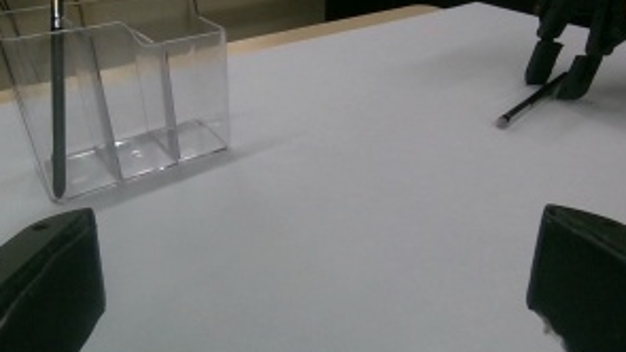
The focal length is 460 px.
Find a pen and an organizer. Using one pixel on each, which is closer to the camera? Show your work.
Pen: pixel (548, 88), depth ≈ 41.7 cm
Organizer: pixel (138, 47), depth ≈ 26.2 cm
Compare the depths: 26.2 < 41.7
Closer: organizer
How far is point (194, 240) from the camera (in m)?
0.258
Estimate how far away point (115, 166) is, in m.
0.290
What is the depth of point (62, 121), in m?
0.259
